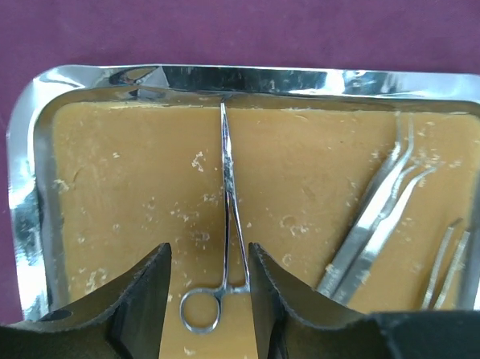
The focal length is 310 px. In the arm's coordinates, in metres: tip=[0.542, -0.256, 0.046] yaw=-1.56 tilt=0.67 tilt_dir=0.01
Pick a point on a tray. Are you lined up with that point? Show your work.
Tray: pixel (189, 85)
Where the gripper would land if it went straight down: (212, 232)
Error right in the image ≈ -0.010 m
Error up in the image ≈ 0.075 m
Image right, in the arm's axes = (cos(yaw), sin(yaw)) = (cos(-1.56), sin(-1.56)) = (0.011, -1.000)
Image up, in the arm's axes = (-sin(yaw), cos(yaw)) = (1.000, 0.011)
Move = error right × image right + error up × image up = -0.010 × (0.011, -1.000) + 0.075 × (1.000, 0.011) = (0.075, 0.011) m
Target = tip + move = (0.542, -0.256) + (0.075, 0.011) = (0.617, -0.245) m
Distance to move = √(0.075² + 0.011²) = 0.076 m
Lined up (within 0.02 m)? 0.076 ≥ 0.02, so no
